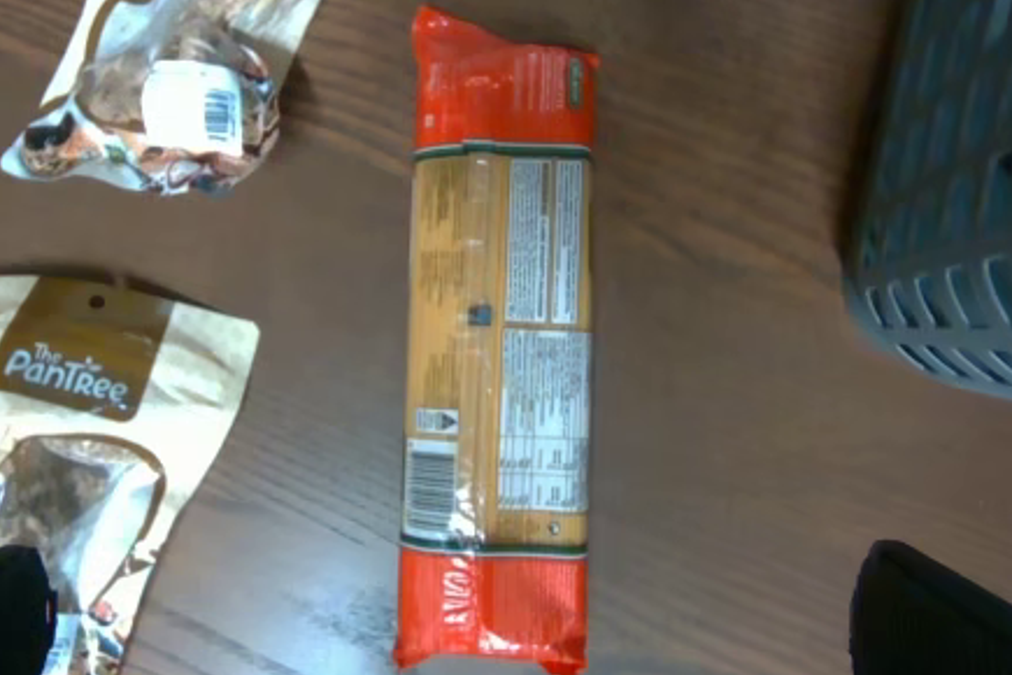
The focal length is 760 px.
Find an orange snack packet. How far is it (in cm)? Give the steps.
Position in the image: (492, 601)
Edges: (489, 655), (508, 43)
Size in the image = sqrt((508 - 489)**2 + (655 - 43)**2) = 612 px
Real size ~ 27.5 cm
Distance from the camera = focal length * real size / size in the image = 760 * 27.5 / 612 = 34.2 cm
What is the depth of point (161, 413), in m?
0.356
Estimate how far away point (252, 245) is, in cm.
38.6
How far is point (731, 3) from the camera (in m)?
0.376
